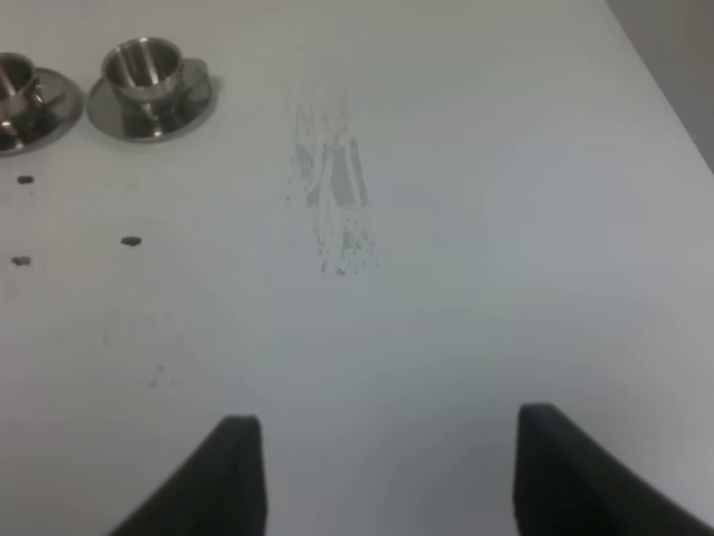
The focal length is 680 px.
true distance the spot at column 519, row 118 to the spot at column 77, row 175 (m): 0.321
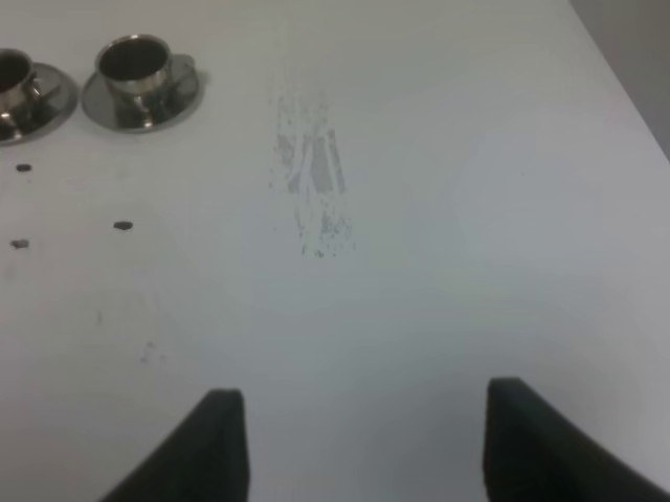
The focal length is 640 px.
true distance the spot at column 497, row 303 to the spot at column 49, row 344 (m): 0.277
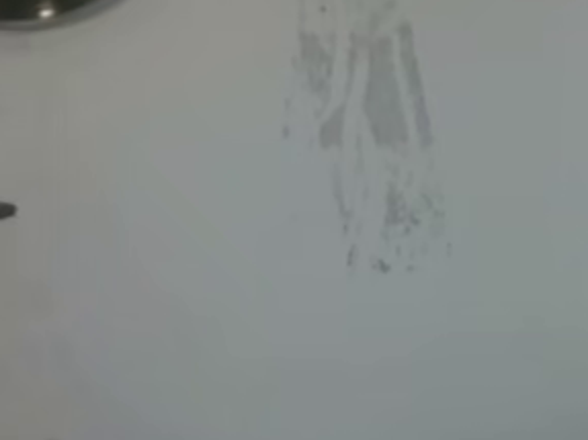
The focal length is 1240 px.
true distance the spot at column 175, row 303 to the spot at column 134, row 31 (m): 0.135
